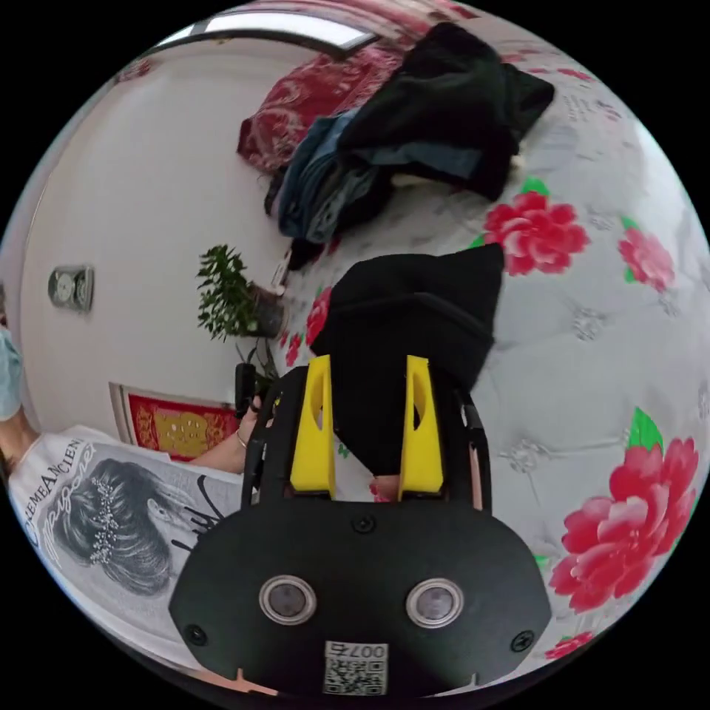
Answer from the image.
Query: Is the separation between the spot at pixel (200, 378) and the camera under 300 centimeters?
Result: Yes.
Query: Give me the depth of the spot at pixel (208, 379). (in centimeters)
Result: 130.1 centimeters.
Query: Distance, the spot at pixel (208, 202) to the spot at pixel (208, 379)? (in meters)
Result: 1.185 meters.
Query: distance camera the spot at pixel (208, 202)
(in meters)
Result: 0.802 meters.
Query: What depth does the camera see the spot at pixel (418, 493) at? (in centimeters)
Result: 5.7 centimeters.
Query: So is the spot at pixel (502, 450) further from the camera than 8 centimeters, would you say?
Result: Yes.
